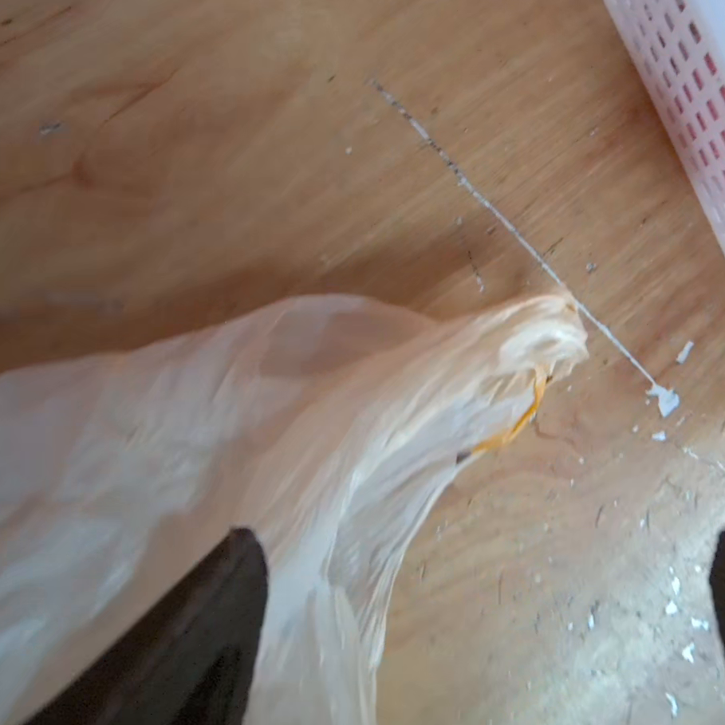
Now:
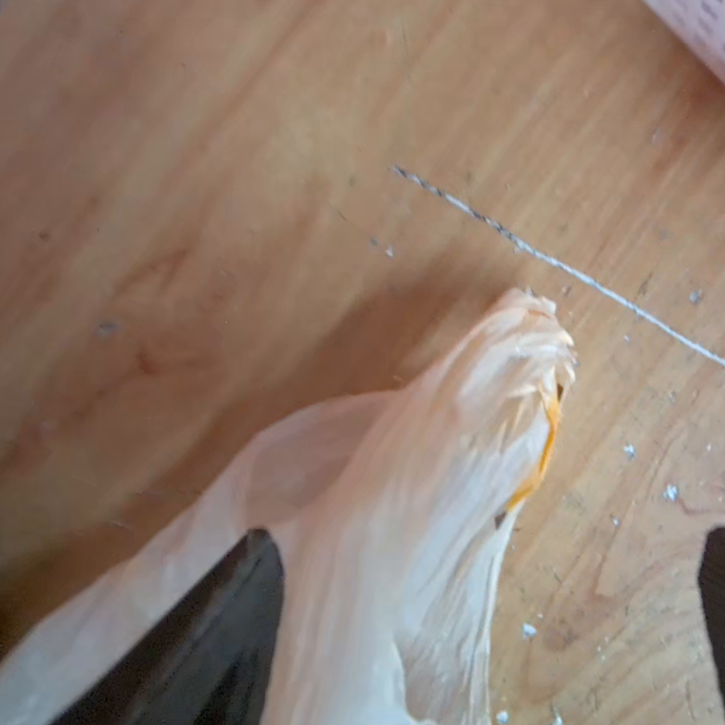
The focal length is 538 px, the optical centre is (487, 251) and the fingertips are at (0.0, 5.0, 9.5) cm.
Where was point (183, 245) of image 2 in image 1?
[153, 79]
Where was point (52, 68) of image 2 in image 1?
out of view
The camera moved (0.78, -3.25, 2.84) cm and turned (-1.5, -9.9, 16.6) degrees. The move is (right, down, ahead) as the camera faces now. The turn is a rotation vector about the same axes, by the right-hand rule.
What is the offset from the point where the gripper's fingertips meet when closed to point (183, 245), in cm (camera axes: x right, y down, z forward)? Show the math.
Same point in image 1: (153, 79)
Lens distortion: small, but non-square pixels can throw off triangulation
Depth ≈ 20.7 cm
Right of the camera = (x − centre x) × depth ÷ focal length = (183 − 487) × 20.7 ÷ 538 = -11.7 cm
Down from the camera = (y − centre y) × depth ÷ focal length = (245 − 251) × 20.7 ÷ 538 = -0.2 cm
Offset = (right, down, depth) − fingertips = (-11.7, -0.2, 20.7) − (0.0, 5.0, 9.5) = (-11.7, -5.2, 11.2) cm
Between the fingers? no
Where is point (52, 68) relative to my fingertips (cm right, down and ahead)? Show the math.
Same point in image 1: out of view, so can't triangulate
Depth ≈ 22.2 cm
Right of the camera ≈ -18.1 cm
Down from the camera ≈ -7.0 cm
Offset = (right, down, depth) − fingertips = (-18.1, -7.0, 22.2) − (0.0, 5.0, 9.5) = (-18.1, -12.0, 12.7) cm
Between the fingers? no
